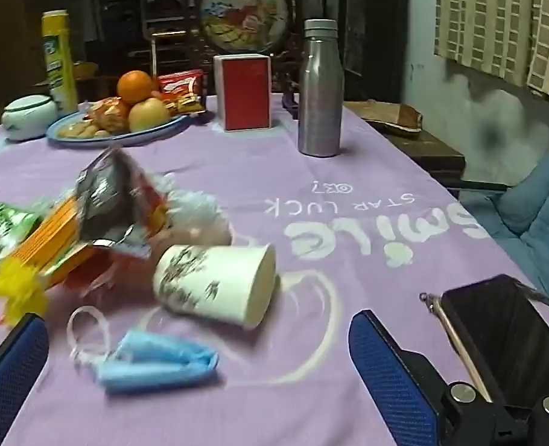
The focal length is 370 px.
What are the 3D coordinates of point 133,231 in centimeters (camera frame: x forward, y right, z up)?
(24.7, -9.8, -0.6)

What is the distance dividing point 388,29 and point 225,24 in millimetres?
1306

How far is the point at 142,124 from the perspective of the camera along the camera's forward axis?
0.64 metres

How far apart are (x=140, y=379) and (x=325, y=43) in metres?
0.50

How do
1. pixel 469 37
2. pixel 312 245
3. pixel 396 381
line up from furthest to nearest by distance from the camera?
1. pixel 469 37
2. pixel 312 245
3. pixel 396 381

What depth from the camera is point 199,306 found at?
26.1cm

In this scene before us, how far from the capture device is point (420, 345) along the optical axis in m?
0.26

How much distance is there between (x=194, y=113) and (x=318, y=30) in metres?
0.35

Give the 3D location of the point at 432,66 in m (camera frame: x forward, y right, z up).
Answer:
(1.524, 0.769, 0.706)

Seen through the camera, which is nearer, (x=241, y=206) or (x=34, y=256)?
(x=34, y=256)

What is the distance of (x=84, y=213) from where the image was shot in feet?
0.77

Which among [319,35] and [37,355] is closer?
[37,355]

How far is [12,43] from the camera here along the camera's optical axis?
6.037 feet

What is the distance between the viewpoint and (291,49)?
75.1cm

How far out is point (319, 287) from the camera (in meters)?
0.32

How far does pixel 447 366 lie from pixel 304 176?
0.33 metres

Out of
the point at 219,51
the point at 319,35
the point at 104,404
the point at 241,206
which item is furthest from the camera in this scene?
the point at 219,51

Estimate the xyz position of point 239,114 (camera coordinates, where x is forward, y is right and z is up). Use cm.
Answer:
(66.7, -6.1, 20.0)

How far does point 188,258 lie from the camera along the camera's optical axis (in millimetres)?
275

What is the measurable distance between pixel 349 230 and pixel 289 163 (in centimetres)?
18.5

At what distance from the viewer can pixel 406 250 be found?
361 millimetres

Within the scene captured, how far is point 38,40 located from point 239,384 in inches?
110.41

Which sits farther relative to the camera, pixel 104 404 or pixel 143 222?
pixel 143 222
